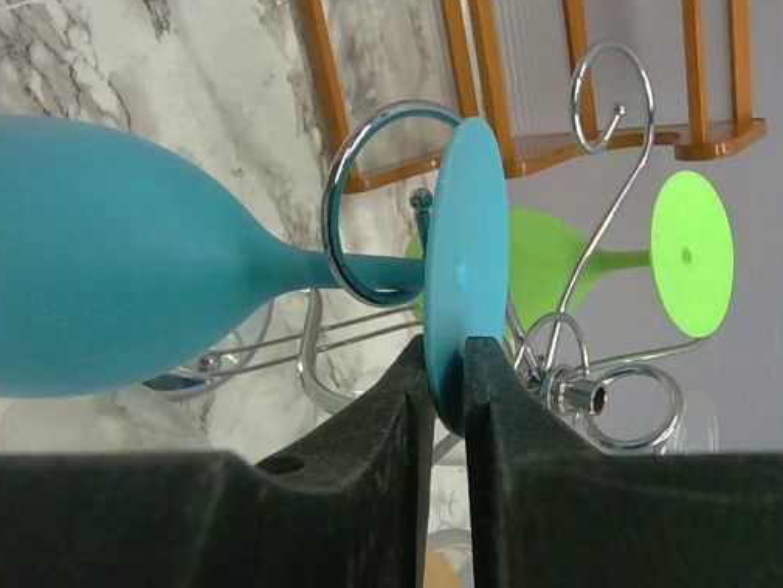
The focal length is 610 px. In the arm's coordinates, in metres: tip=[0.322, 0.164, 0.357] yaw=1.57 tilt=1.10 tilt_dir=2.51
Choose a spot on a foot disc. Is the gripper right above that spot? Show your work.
Foot disc: at (465, 244)
Spot straight below the gripper: (30, 273)
Gap right in the picture ≈ 0.004 m
Gap up in the picture ≈ 0.025 m
Picture right, in the arm's axes = (cos(yaw), sin(yaw)) = (cos(1.57), sin(1.57)) = (0.001, 1.000)
Picture up, in the arm's axes = (-sin(yaw), cos(yaw)) = (-1.000, 0.001)
Move = gap right × picture right + gap up × picture up = 0.004 × (0.001, 1.000) + 0.025 × (-1.000, 0.001) = (-0.025, 0.004) m
Goal = tip + move = (0.322, 0.164) + (-0.025, 0.004) = (0.297, 0.168) m
Distance to move = √((-0.025)² + 0.004²) = 0.025 m
Lined up (within 0.02 m)? 0.025 ≥ 0.02, so no
